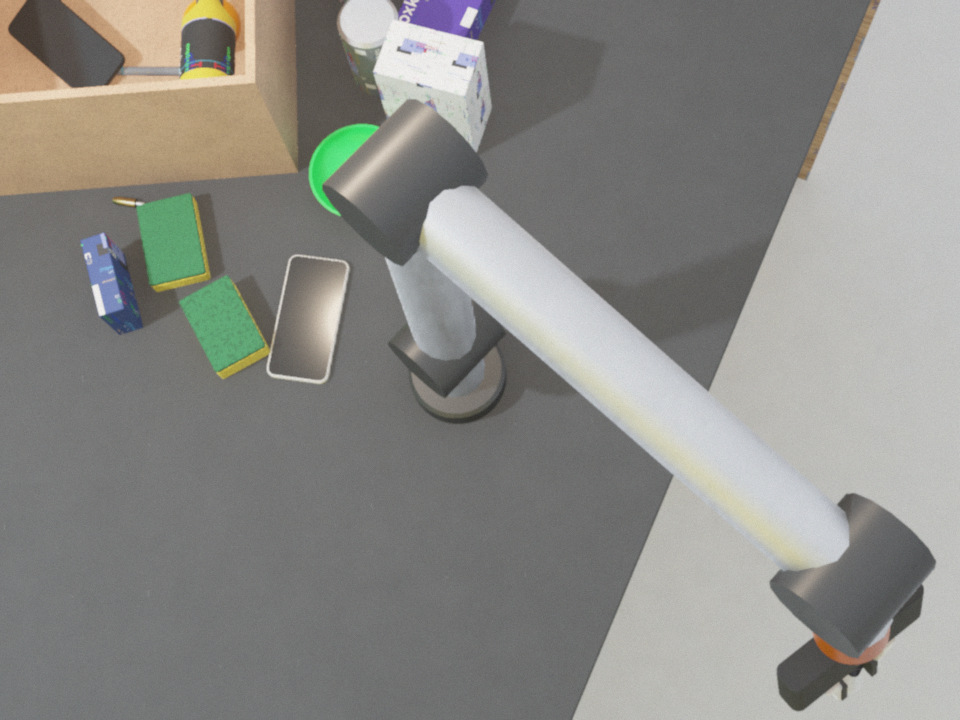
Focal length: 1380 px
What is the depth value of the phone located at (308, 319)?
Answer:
Roughly 1.51 meters from the viewpoint.
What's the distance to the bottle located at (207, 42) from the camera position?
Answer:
1.46 meters or so.
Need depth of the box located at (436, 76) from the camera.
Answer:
1.41 meters, roughly.
